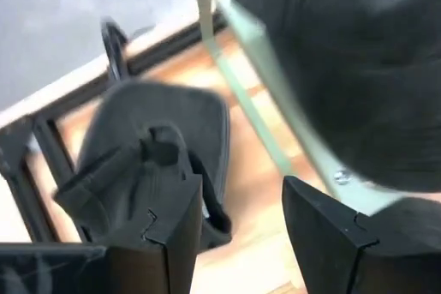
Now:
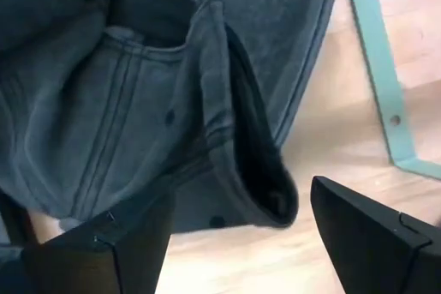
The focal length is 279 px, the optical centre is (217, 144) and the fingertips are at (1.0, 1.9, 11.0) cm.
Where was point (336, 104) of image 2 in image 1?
[246, 177]
